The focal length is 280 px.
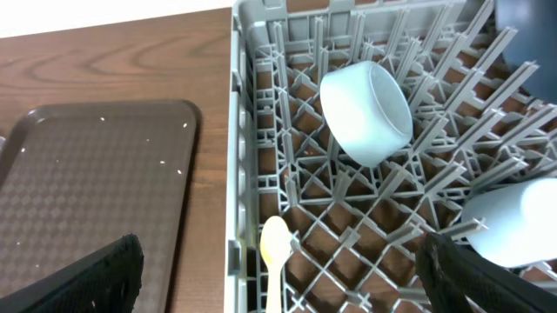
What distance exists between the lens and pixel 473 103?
0.371m

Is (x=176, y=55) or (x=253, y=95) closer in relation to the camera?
(x=253, y=95)

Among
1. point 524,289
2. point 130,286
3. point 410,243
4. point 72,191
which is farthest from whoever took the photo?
point 72,191

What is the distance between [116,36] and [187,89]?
20.4 cm

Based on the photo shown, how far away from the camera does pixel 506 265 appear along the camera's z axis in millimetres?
269

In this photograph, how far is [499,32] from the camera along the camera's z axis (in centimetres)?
33.8

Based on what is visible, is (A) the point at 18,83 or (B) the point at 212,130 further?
(A) the point at 18,83

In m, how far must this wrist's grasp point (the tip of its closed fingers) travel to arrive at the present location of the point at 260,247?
0.231

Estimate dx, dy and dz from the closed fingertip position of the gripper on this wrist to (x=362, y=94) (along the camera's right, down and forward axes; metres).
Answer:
(0.081, -0.092, 0.170)

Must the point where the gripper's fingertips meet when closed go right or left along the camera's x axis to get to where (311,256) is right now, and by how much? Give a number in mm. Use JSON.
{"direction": "right", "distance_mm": 39}

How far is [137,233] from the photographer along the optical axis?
0.356m

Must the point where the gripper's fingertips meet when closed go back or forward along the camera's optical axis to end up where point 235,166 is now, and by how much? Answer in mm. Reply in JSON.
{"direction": "forward", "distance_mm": 178}

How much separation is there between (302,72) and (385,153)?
0.180m

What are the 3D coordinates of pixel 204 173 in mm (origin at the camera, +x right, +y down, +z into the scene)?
(-96, 25, 383)

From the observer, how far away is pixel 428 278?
88 millimetres

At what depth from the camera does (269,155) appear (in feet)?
1.231

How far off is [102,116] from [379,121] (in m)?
0.410

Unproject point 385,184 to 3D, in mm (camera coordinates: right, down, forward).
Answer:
(117, 32, 302)

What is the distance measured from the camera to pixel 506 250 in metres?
0.250

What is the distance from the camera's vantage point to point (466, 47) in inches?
15.63

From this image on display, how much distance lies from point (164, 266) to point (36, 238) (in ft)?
0.611

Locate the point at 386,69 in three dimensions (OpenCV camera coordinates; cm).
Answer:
(15.8, -12.3, 40.0)

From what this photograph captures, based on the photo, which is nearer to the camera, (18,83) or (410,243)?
(410,243)

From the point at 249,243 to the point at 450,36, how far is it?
0.402 meters

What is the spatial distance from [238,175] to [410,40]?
250 millimetres

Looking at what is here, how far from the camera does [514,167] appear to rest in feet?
0.835

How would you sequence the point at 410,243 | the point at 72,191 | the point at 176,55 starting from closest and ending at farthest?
the point at 410,243
the point at 72,191
the point at 176,55
